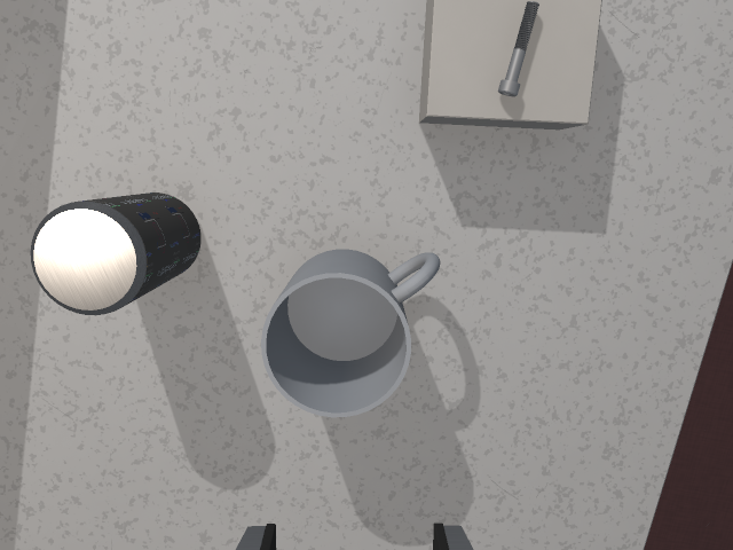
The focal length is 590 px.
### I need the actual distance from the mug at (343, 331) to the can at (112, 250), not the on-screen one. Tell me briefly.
My estimate is 189 mm.

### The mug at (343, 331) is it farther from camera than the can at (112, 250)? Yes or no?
Yes

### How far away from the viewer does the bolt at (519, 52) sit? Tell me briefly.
Roughly 363 mm.

